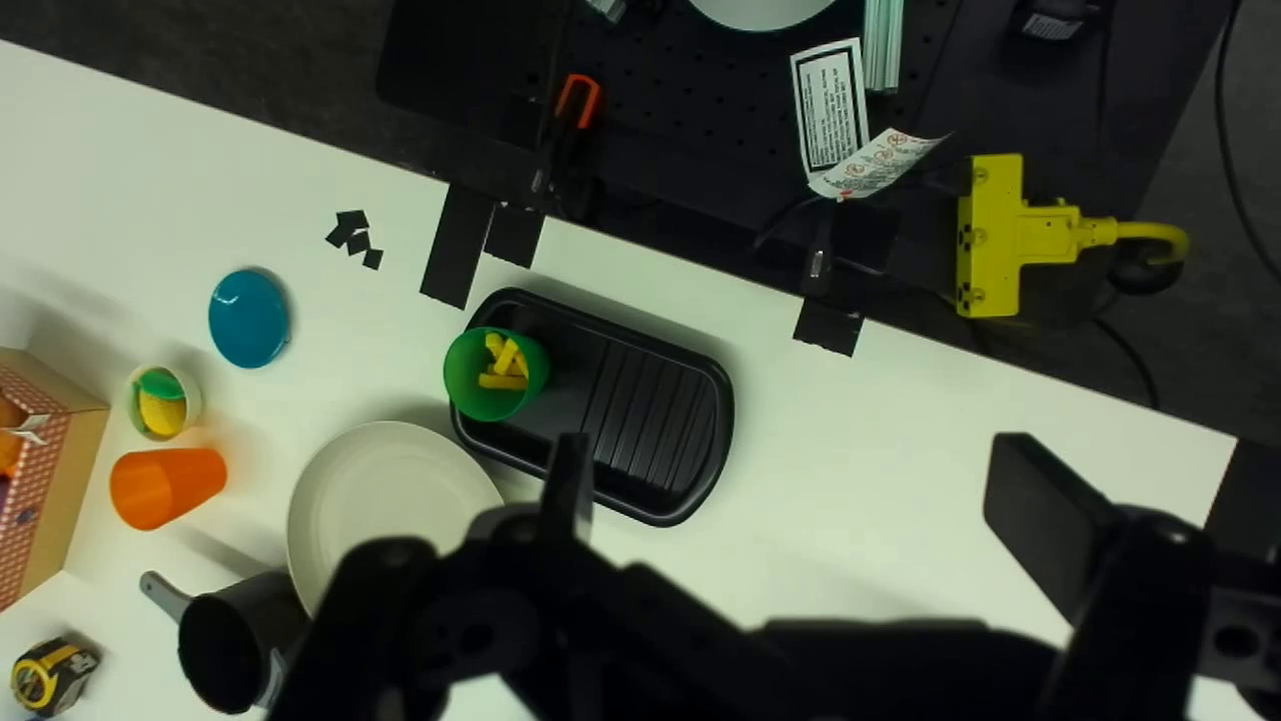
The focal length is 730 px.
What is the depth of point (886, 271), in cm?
54.2
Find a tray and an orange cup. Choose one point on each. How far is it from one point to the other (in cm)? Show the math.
Tray: pixel (657, 412), depth ≈ 63.7 cm
Orange cup: pixel (165, 488), depth ≈ 70.1 cm
Difference across the image ≈ 47.3 cm
Depth difference = 70.1 − 63.7 = 6.4 cm
Straight-line distance = √(difference across the image² + depth difference²) = √(47.3² + 6.4²) = 47.7 cm
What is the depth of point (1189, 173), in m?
1.194
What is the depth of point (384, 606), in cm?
9.6
